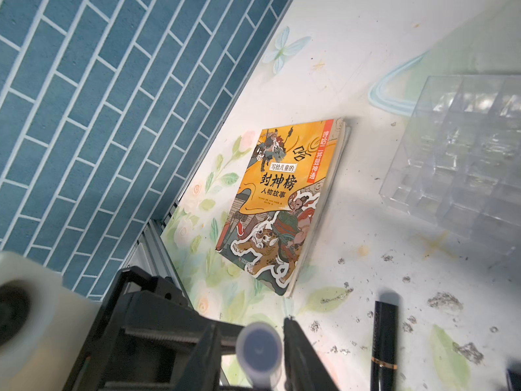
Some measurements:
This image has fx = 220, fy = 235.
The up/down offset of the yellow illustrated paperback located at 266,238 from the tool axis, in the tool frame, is 4.0 inches down.
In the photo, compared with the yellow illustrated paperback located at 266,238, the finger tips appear lower.
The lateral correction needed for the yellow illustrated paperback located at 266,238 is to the right.
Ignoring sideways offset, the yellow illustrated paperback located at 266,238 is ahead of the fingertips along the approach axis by 8.3 inches.
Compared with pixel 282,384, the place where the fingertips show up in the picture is higher.
